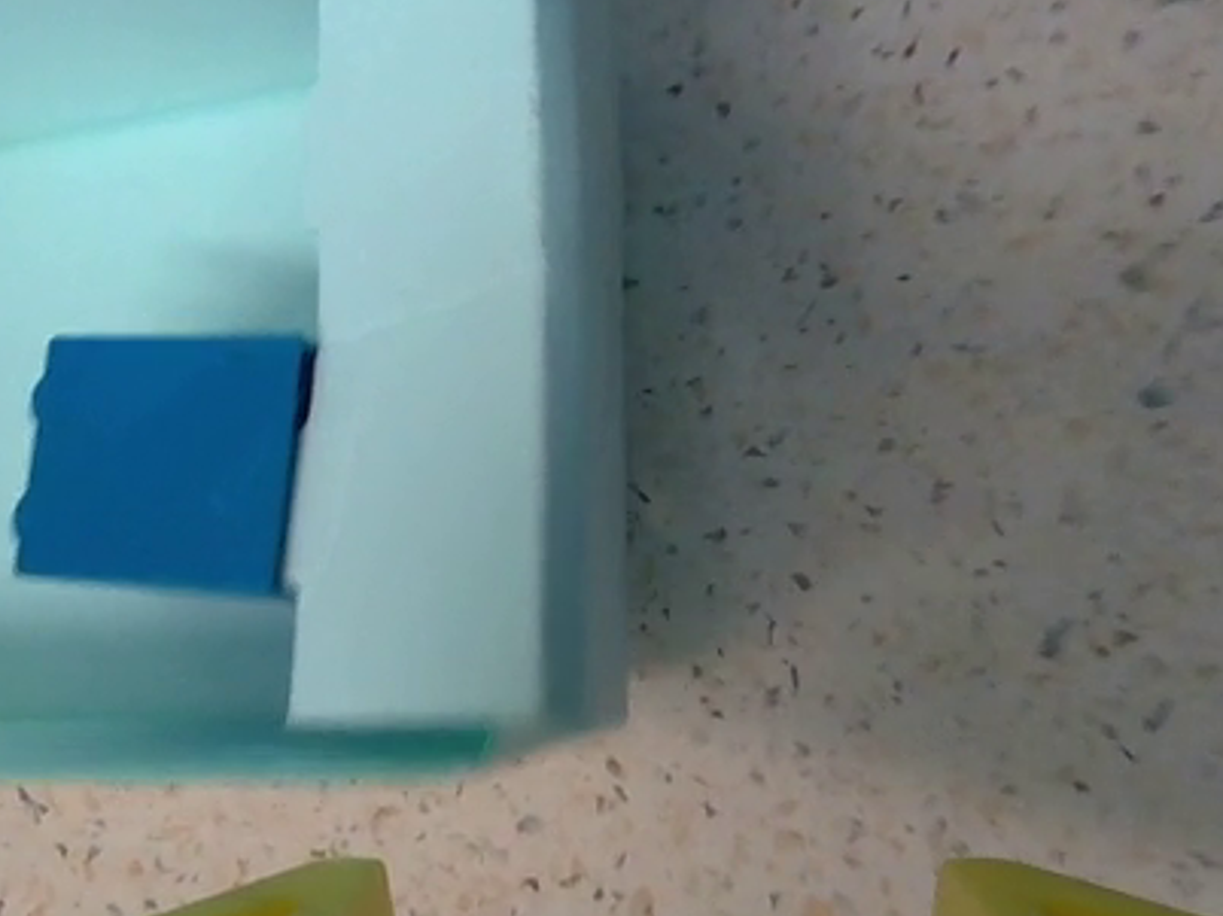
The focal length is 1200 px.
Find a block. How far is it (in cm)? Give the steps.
Location: (159, 467)
Endpoints: (151, 587), (172, 338)
Apparent size = √((172 − 151)² + (587 − 338)²) = 250 px
True size ≈ 3.1 cm
Depth = focal length × true size / apparent size = 1200 × 3.1 / 250 = 14.9 cm
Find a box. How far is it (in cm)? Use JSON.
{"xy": [463, 314], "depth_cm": 13.0}
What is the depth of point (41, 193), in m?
0.203
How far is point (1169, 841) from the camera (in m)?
0.155
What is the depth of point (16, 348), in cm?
19.9
